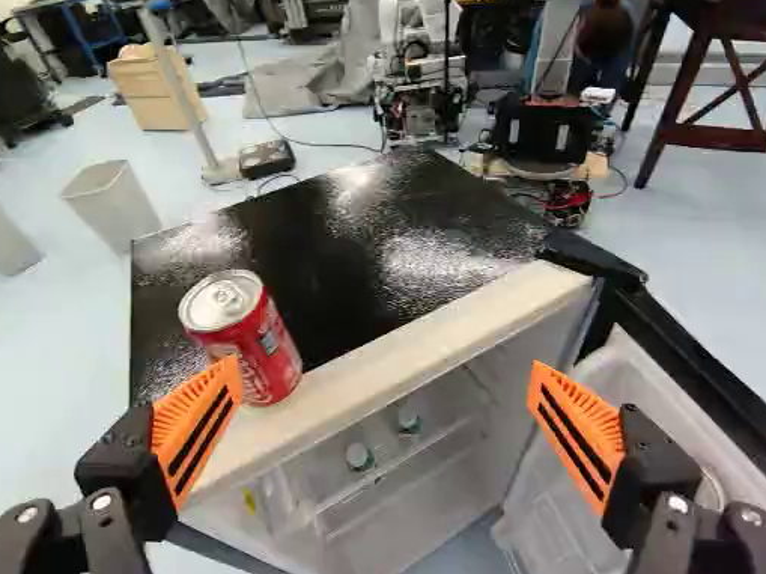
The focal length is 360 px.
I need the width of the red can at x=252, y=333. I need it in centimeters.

6.0

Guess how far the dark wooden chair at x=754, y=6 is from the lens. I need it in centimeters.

121.3

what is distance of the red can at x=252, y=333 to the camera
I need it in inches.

10.3

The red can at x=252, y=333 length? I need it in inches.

4.6

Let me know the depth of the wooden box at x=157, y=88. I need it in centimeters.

287.0

